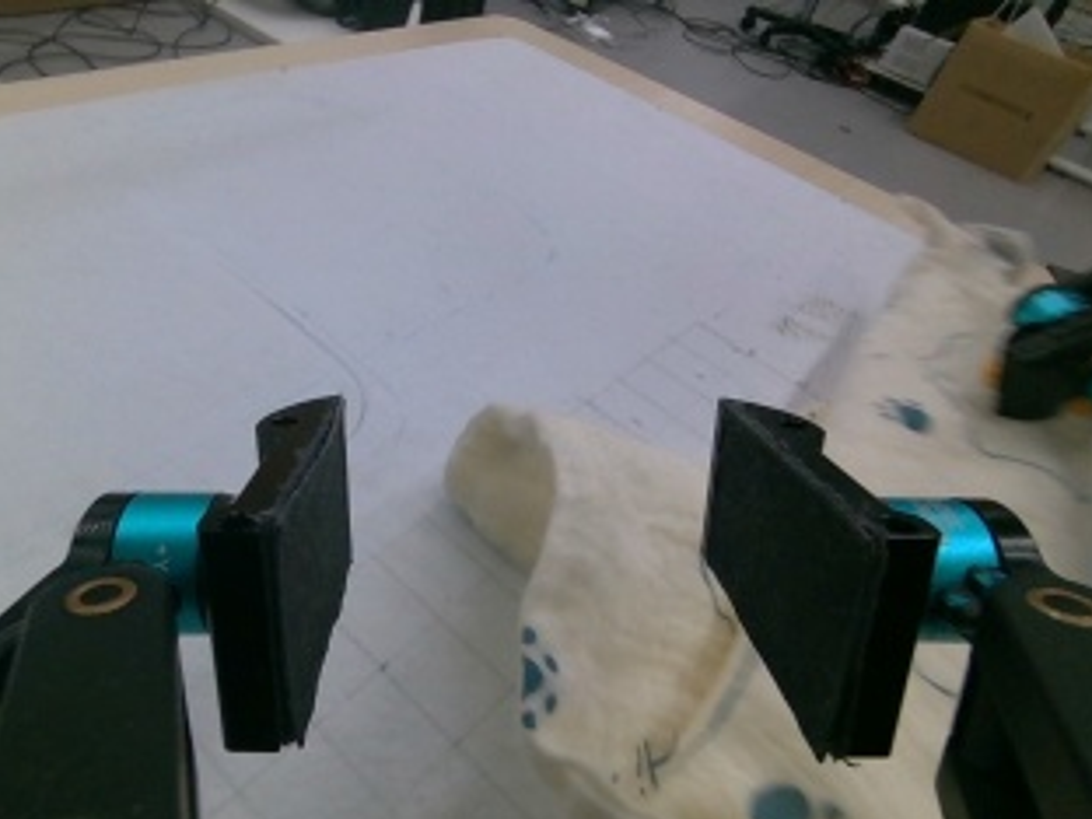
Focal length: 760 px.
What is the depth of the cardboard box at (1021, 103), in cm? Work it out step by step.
Actual span ≈ 43.7 cm
Edges: (942, 67), (1072, 126)
Span in pixels = √((1072 − 942)² + (126 − 67)²) = 143 px
Depth = focal length × actual span / span in pixels = 760 × 43.7 / 143 = 232.3 cm
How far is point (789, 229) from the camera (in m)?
0.386
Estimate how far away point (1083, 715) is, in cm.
5.3
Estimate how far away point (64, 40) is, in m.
1.885
